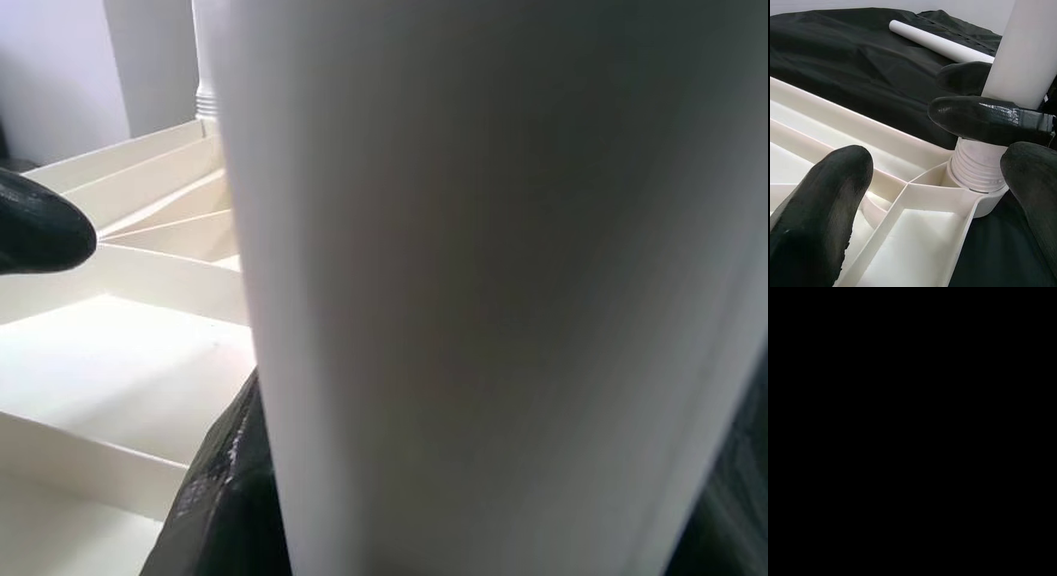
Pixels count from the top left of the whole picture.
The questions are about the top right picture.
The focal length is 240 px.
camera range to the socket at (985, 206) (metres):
0.191
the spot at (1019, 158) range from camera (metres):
0.089
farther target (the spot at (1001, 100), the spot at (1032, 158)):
spot at (1001, 100)
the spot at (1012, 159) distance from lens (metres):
0.094
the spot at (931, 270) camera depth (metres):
0.158
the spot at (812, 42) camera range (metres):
0.397
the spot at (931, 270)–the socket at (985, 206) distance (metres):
0.065
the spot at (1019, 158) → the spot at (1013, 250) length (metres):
0.133
